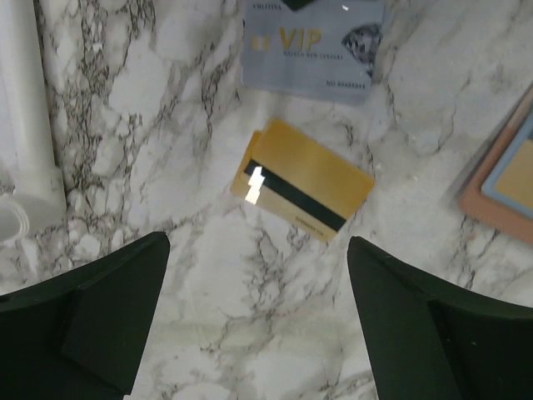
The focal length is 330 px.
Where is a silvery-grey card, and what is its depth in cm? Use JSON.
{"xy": [313, 52], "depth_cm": 20.9}
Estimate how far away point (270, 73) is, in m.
0.220
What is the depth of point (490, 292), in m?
0.244
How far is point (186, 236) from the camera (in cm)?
28.0
